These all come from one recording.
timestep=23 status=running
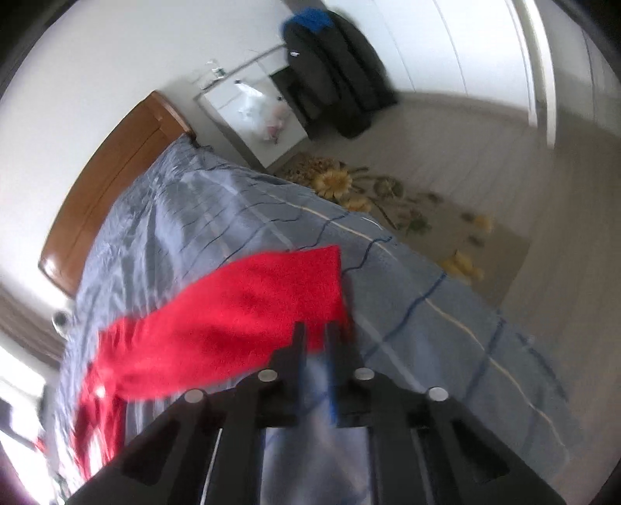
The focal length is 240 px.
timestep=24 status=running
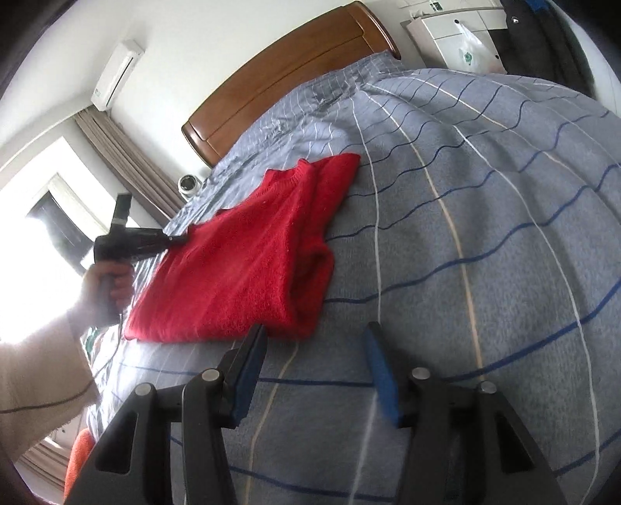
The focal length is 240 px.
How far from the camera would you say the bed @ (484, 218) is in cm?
10 centimetres

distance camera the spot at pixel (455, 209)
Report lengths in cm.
12 centimetres

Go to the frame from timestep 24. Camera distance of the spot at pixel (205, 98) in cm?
149 centimetres

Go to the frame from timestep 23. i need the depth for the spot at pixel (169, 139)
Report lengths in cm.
131 centimetres

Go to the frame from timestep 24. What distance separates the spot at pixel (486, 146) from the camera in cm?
13 centimetres

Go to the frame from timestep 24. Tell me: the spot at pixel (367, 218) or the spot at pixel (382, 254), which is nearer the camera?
The spot at pixel (382, 254)

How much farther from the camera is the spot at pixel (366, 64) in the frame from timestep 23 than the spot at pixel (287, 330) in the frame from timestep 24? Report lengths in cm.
107 centimetres

